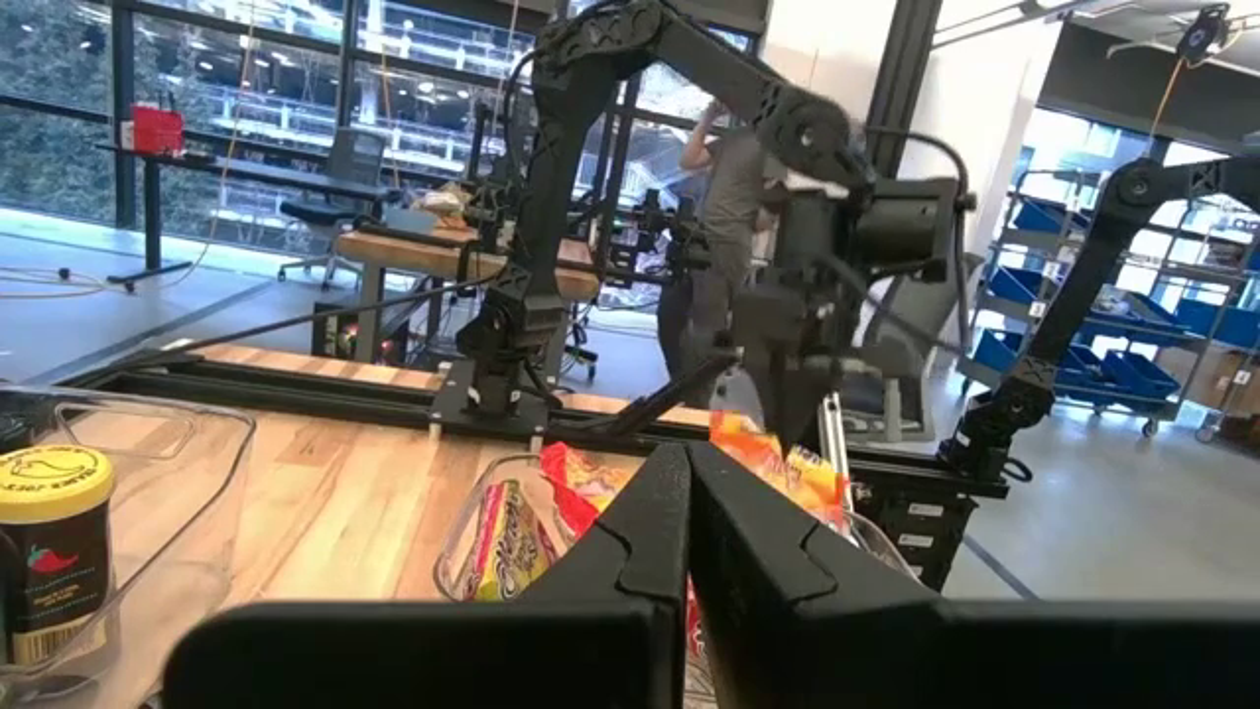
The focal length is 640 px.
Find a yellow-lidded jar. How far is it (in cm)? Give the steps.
Location: (54, 475)
Endpoints: (57, 446), (57, 652)
Span in pixels = 652 − 446 = 206 px
Real span ≈ 9.8 cm
Distance from the camera = focal length × real span ÷ span in pixels = 640 × 9.8 ÷ 206 = 30.4 cm
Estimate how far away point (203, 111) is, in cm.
391.1
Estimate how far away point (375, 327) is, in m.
1.976
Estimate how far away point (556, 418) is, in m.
0.731
